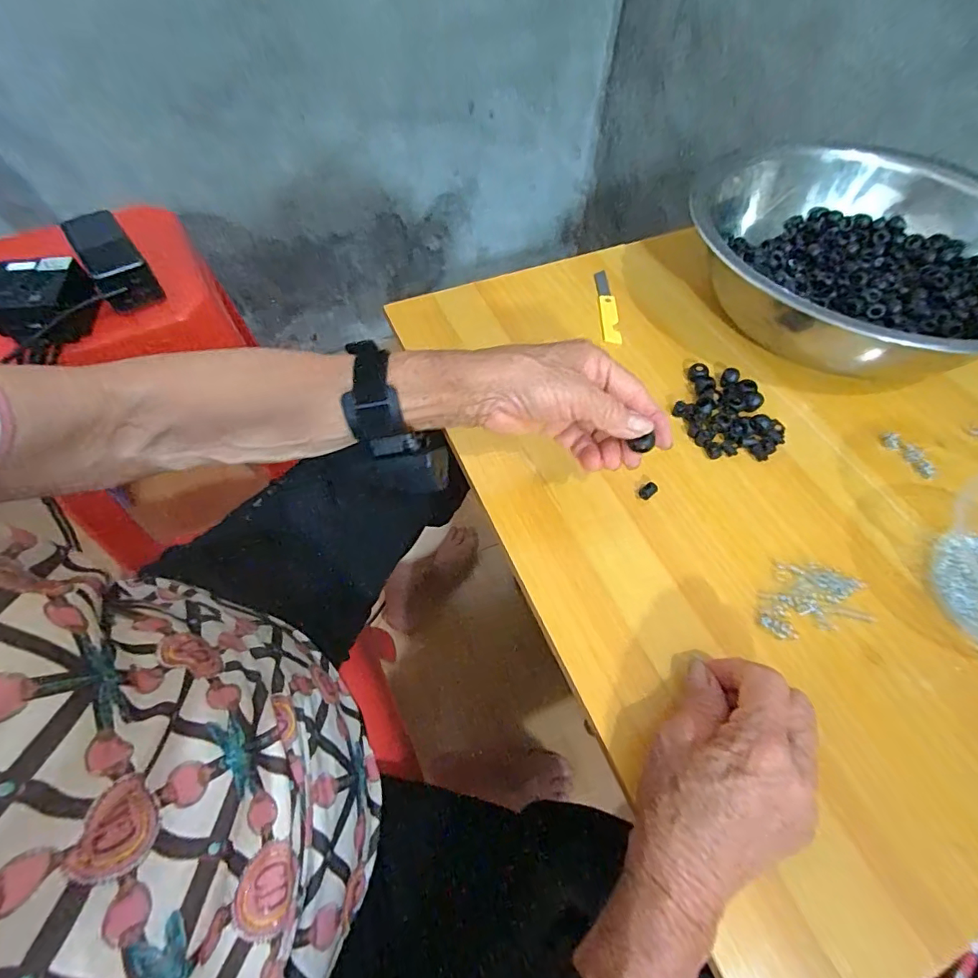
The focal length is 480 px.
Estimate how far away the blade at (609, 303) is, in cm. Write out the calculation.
Edge pixels: (602, 270), (613, 345)
True size: about 8.0 cm
Size in the image = sqrt((613 - 602)^2 + (345 - 270)^2) = 76 px
Distance = focal length * true size / size in the image = 480 * 8.0 / 76 = 50.5 cm
